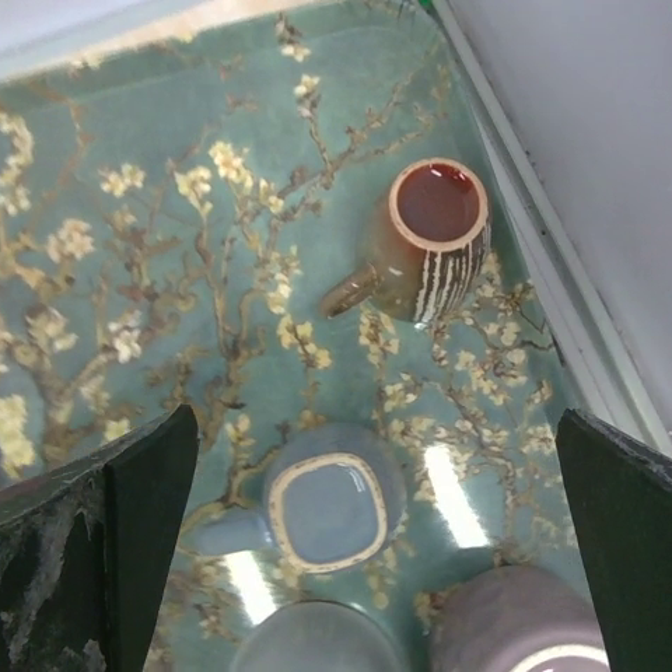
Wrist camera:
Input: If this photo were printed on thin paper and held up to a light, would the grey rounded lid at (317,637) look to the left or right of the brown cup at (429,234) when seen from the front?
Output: Left.
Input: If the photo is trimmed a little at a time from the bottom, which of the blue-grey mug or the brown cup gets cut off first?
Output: The blue-grey mug.
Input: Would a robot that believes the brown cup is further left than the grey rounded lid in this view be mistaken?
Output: Yes.
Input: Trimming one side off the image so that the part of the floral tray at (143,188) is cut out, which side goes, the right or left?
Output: Left.
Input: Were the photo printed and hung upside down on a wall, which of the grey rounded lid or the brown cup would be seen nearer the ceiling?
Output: The grey rounded lid.
